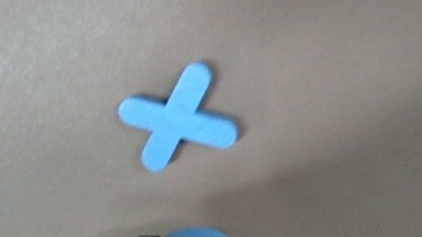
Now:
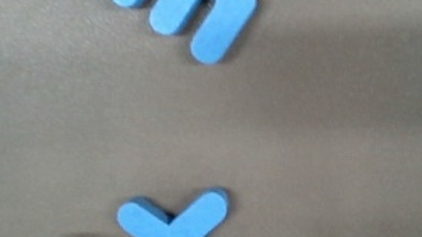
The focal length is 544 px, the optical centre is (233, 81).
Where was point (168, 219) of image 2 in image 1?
[163, 102]
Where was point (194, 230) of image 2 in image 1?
[188, 102]
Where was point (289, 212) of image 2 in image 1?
[264, 60]
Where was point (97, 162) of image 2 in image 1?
[87, 77]
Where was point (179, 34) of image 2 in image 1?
out of view
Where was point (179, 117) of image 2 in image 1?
[142, 13]
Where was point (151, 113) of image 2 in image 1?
[117, 18]
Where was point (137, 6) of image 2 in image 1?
out of view
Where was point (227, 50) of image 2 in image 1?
out of view
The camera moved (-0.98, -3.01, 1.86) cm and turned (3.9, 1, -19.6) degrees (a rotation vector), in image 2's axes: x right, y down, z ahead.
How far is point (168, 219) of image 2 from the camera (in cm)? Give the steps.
In image 1: (163, 102)
Lens distortion: small
Corrected for the turn = (163, 102) rotated by (-3.9, -1, 19.6) degrees = (144, 112)
Disparity in y = 112 - 219 = -107 px
Pixels from centre = 112 - 81 = 31 px
Depth = (focal length · move down - pixels from centre · move ahead) / disparity = (544 · (-3.01) - 31 · 1.86) / (-107) = (-1637.44 - 57.66) / (-107) = -1695.1 / (-107) = 15.8 cm
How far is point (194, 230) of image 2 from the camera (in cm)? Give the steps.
In image 1: (188, 102)
Lens distortion: small
Corrected for the turn = (188, 102) rotated by (-3.9, -1, 19.6) degrees = (168, 121)
Disparity in y = 121 - 230 = -109 px
Pixels from centre = 121 - 81 = 40 px
Depth = (focal length · move down - pixels from centre · move ahead) / disparity = (544 · (-3.01) - 40 · 1.86) / (-109) = (-1637.44 - 74.4) / (-109) = -1711.84 / (-109) = 15.7 cm
